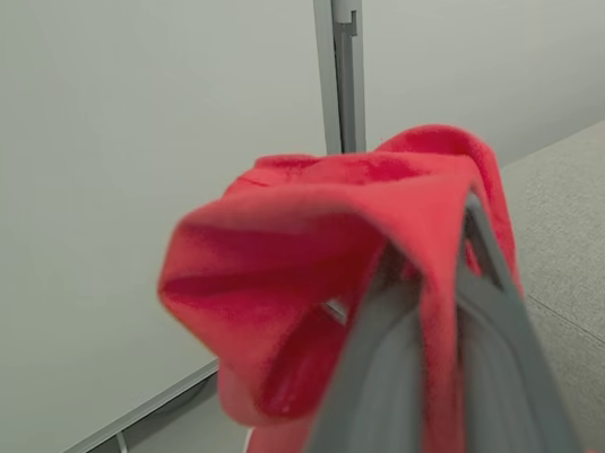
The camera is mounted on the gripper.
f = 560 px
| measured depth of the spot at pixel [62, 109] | 22.7 in |
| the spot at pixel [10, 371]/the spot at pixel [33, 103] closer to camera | the spot at pixel [33, 103] |
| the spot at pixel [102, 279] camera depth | 26.5 in |
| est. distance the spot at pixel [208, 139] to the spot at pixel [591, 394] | 19.1 in |
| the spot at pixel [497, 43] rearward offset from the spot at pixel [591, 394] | 18.7 in |
